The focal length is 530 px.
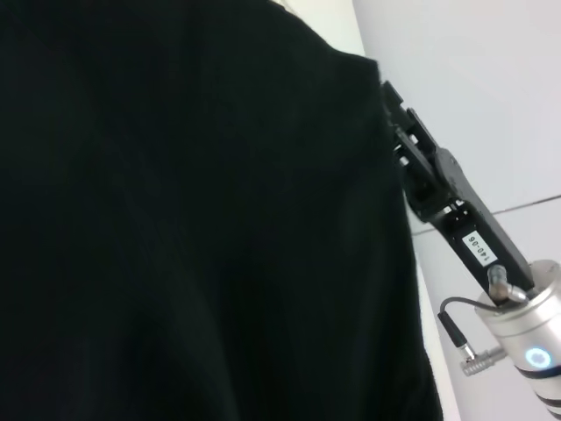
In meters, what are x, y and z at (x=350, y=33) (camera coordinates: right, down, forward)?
(0.093, -0.220, 0.659)

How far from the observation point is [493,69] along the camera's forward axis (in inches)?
25.63

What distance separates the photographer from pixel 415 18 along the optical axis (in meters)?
0.690

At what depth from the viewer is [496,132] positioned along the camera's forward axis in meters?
0.650

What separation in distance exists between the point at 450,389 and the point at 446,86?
1.219ft

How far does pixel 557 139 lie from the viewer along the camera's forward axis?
623 mm

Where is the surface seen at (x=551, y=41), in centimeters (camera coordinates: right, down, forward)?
(32.1, -19.9, 62.4)

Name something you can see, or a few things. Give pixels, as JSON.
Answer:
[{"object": "small white label", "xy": [473, 245]}]

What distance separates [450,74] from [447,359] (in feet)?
1.163

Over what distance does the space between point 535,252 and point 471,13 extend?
29.9 centimetres

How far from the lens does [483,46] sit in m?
0.656

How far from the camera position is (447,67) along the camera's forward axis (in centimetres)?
67.3

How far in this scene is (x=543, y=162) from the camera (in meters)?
0.629

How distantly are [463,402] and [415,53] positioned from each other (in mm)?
441

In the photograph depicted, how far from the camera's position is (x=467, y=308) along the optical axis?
66.0 centimetres
